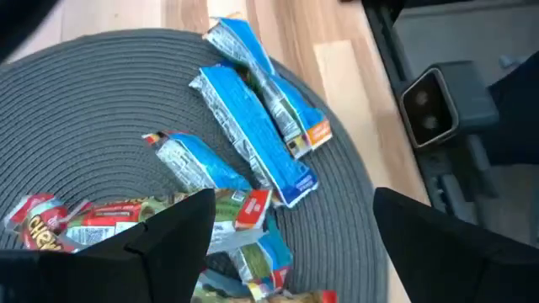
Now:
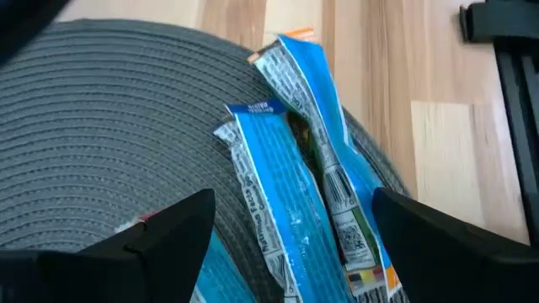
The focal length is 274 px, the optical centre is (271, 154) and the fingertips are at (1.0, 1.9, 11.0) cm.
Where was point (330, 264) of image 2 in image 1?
[273, 138]
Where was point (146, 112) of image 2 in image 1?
[142, 85]
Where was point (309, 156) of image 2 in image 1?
[252, 86]
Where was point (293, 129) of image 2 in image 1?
[239, 74]
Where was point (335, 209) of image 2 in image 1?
[271, 106]
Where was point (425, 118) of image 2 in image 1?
[324, 52]
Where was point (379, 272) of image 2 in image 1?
[305, 136]
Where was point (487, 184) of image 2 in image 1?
[369, 85]
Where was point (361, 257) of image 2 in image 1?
[291, 128]
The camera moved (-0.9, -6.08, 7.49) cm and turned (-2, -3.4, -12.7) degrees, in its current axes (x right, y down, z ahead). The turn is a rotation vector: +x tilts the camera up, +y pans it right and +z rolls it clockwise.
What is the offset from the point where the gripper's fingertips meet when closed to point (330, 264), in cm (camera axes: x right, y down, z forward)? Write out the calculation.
In image 1: (273, 138)
Lens distortion: small
With the camera's turn undone = (273, 138) rotated by (2, 3.4, 12.7) degrees = (294, 131)
Parallax in y = 131 - 264 = -133 px
Pixels from centre = 131 - 154 = -23 px
Depth = (focal length * move down - pixels from centre * move ahead) / parallax = (274 * (-6.08) - (-23) * 7.49) / (-133) = (-1665.92 - (-172.27)) / (-133) = -1493.65 / (-133) = 11.2 cm
Right of the camera = (x - centre x) * depth / focal length = (330 - 271) * 11.2 / 274 = 2.4 cm
Down from the camera = (y - centre y) * depth / focal length = (264 - 154) * 11.2 / 274 = 4.5 cm
Offset = (right, down, depth) - fingertips = (2.4, 4.5, 11.2) - (1.0, 1.9, 11.0) = (1.4, 2.6, 0.2) cm
If I closed now, would that point be between the fingertips? no
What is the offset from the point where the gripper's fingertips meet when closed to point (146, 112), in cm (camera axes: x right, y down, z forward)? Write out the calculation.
In image 1: (142, 85)
Lens distortion: small
With the camera's turn undone = (142, 85) rotated by (2, 3.4, 12.7) degrees = (179, 52)
Parallax in y = 52 - 112 = -60 px
Pixels from centre = 52 - 154 = -102 px
Depth = (focal length * move down - pixels from centre * move ahead) / parallax = (274 * (-6.08) - (-102) * 7.49) / (-60) = (-1665.92 - (-763.98)) / (-60) = -901.94 / (-60) = 15.0 cm
Right of the camera = (x - centre x) * depth / focal length = (146 - 271) * 15.0 / 274 = -6.8 cm
Down from the camera = (y - centre y) * depth / focal length = (112 - 154) * 15.0 / 274 = -2.3 cm
Offset = (right, down, depth) - fingertips = (-6.8, -2.3, 15.0) - (1.0, 1.9, 11.0) = (-7.8, -4.2, 4.0) cm
If I closed now, would that point be between the fingertips? no
